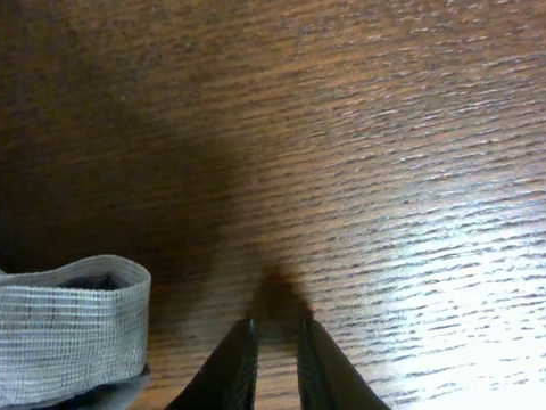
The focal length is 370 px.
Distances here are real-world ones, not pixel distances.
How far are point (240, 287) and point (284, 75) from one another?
0.05m

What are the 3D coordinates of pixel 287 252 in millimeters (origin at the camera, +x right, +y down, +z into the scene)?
(3, 12, 90)

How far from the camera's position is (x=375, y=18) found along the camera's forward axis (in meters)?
0.07

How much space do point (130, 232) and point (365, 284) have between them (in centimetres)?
5.9

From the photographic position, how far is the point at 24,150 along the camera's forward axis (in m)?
0.09

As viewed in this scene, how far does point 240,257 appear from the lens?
91mm

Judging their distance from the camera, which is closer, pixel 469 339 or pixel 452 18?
pixel 452 18

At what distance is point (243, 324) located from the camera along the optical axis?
0.296 feet

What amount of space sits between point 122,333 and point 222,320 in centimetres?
2.9

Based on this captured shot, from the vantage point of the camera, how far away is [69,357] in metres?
0.07

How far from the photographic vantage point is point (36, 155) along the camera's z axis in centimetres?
8.5

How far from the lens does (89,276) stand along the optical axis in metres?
0.07

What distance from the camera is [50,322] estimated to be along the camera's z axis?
6.4 centimetres

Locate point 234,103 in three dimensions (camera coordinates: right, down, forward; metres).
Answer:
(-0.008, -0.022, 0.081)

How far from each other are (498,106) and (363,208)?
3.7 centimetres

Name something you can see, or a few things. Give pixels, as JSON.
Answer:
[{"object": "pale woven band", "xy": [31, 331]}]
